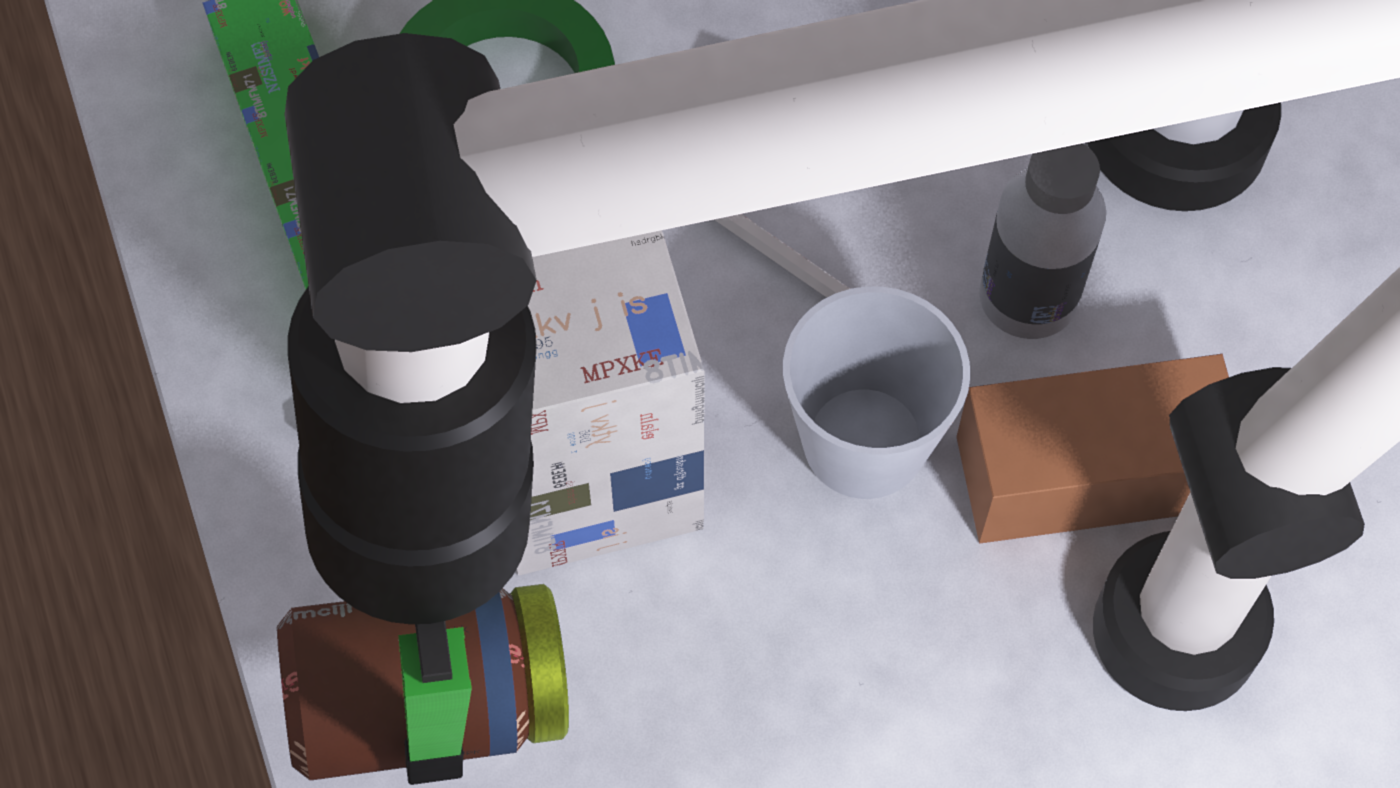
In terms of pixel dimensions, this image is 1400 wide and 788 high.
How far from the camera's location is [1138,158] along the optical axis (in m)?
1.06

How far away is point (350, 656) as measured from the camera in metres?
0.82

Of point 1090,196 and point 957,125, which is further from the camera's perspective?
point 1090,196

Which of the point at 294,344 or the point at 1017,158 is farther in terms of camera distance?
the point at 1017,158

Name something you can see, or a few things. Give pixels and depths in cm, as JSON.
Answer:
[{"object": "block", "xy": [1078, 448], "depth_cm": 97.5}, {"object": "box", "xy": [613, 404], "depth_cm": 87.5}]

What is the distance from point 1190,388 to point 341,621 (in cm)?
38.7

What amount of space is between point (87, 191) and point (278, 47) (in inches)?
44.15

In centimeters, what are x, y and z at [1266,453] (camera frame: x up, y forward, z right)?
(-2.1, 79.9, 19.9)

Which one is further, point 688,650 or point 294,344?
point 688,650

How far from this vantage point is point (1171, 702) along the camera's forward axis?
0.97 metres

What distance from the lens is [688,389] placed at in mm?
881

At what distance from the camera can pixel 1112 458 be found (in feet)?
3.19

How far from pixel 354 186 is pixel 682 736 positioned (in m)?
0.48

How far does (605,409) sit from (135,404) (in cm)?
126.3

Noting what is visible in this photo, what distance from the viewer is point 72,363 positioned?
206.6 centimetres

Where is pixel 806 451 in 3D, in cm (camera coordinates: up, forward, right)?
(-2.6, 100.8, 4.7)

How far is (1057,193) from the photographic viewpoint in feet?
3.15

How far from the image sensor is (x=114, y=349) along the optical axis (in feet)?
6.80
